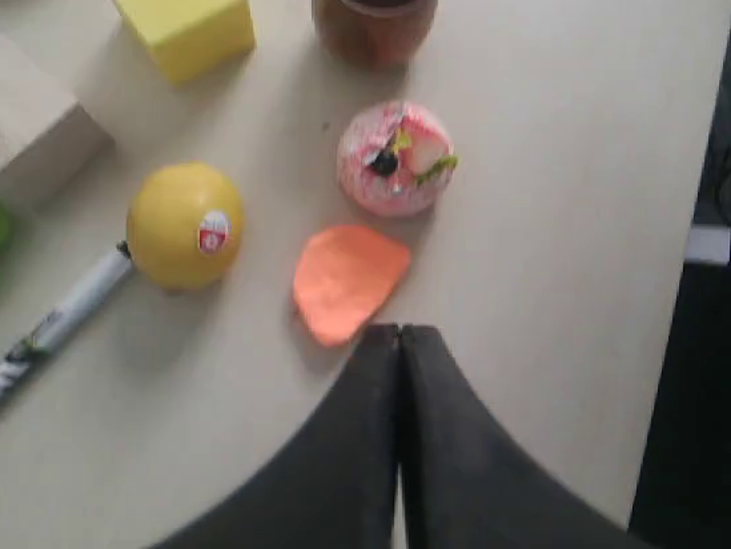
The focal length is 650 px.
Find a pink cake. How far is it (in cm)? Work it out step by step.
Pixel: (397, 161)
Endpoints: (361, 204), (430, 112)
Size in the image = sqrt((430 - 361)^2 + (204 - 112)^2) = 115 px
Actual size: about 6.7 cm
Depth = focal length * actual size / size in the image = 650 * 6.7 / 115 = 37.9 cm
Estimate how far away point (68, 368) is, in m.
0.36
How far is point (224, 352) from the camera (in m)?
0.37
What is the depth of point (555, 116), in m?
0.43
